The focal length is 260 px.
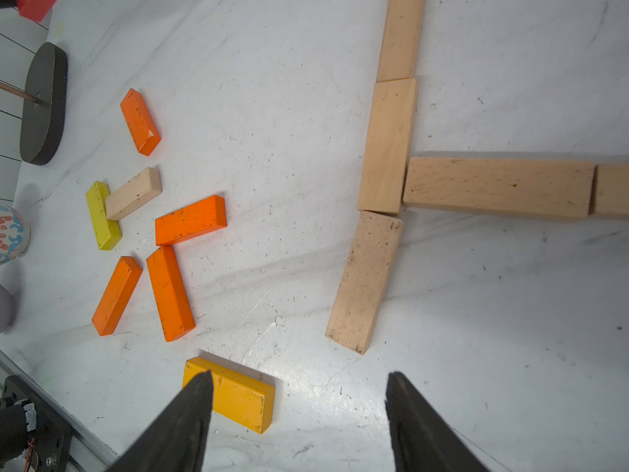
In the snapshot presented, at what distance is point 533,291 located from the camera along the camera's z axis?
0.529ft

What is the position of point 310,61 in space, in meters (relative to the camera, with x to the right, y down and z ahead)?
(-0.005, -0.149, 0.243)

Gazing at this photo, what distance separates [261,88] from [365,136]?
123 millimetres

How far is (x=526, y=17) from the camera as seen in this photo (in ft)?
0.590

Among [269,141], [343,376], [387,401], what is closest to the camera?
[387,401]

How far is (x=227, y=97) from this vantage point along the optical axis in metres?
0.280

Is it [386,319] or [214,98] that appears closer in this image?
[386,319]

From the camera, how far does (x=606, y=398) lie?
0.145 metres

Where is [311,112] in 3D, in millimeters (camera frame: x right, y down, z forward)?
(-4, -103, 236)

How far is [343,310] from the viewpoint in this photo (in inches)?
7.42

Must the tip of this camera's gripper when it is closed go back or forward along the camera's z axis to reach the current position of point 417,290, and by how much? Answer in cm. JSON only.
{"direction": "forward", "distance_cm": 9.0}

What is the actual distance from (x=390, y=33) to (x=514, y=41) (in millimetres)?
79

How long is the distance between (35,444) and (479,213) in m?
0.574

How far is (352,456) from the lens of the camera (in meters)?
0.187

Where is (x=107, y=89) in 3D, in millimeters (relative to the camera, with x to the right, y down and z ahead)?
(-319, -210, 386)

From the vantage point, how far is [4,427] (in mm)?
309

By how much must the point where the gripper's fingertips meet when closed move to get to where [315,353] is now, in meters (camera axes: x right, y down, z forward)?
(0.005, 0.035, 0.112)

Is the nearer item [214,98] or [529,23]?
[529,23]

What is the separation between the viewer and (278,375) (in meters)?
0.217

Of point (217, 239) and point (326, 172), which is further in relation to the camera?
point (217, 239)

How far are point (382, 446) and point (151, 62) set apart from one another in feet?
1.548

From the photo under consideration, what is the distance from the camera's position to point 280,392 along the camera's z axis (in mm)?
214

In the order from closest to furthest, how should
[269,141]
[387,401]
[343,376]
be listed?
1. [387,401]
2. [343,376]
3. [269,141]

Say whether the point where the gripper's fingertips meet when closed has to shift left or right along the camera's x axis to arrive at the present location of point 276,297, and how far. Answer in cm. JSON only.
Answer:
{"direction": "left", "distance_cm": 2.8}

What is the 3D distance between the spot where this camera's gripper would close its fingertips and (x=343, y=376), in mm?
114

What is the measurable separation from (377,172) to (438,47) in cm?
9.8

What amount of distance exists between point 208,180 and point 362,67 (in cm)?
17.9
